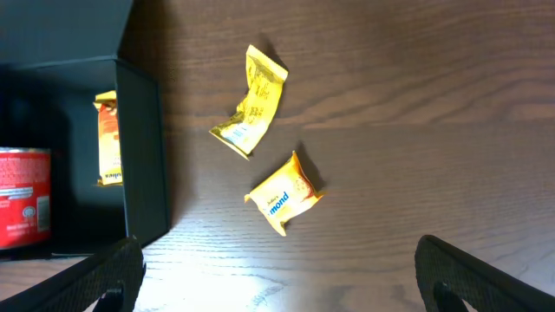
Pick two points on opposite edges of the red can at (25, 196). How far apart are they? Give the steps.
Real span ≈ 10.0 cm
Edge pixels: (25, 149), (25, 245)
Apparent span = 245 - 149 = 96 px
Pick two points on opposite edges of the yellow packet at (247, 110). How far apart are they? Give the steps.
Real span ≈ 10.5 cm
Edge pixels: (230, 147), (271, 60)
Apparent span = √((271 - 230)² + (147 - 60)²) = 96 px
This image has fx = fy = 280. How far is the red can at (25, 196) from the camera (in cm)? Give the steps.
Depth = focal length · real span / apparent span = 280 · 10.0 / 96 = 29.2 cm
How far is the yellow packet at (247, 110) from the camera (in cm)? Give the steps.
Depth = focal length · real span / apparent span = 280 · 10.5 / 96 = 30.6 cm
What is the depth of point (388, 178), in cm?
31.7
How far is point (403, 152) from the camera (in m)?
0.316
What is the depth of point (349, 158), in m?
0.319
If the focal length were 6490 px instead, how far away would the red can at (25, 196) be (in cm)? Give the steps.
Depth = focal length · real span / apparent span = 6490 · 10.0 / 96 = 676.0 cm
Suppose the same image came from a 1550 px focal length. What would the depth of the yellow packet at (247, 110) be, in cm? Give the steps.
Depth = focal length · real span / apparent span = 1550 · 10.5 / 96 = 169.5 cm
